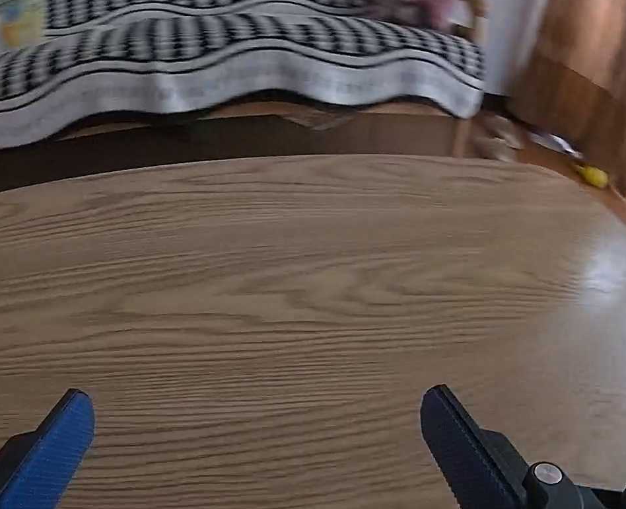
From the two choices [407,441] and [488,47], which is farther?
[488,47]

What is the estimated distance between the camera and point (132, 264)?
0.288m

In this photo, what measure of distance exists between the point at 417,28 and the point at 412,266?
1.003 m

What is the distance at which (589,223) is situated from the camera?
0.421m

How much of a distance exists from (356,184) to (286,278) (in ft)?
0.504

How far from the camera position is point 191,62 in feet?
2.617

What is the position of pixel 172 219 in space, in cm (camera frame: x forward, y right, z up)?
(33.2, -12.0, 3.1)

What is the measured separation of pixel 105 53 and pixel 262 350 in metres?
0.831

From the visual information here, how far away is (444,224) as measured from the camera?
36.9 cm

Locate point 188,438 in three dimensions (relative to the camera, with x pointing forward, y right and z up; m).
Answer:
(0.194, -0.065, -0.099)

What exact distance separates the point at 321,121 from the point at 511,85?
124.9cm

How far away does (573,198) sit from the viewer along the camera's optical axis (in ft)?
1.513

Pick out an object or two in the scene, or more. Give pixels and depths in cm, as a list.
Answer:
- black-and-white cover (239,39): 82.6 cm
- round light-wood table (251,277): 29.1 cm

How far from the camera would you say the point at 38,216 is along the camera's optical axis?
1.049ft

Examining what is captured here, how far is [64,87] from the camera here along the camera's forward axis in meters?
0.723

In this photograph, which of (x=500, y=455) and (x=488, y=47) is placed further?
(x=488, y=47)

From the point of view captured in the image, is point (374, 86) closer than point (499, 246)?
No

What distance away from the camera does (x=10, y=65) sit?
68.1cm
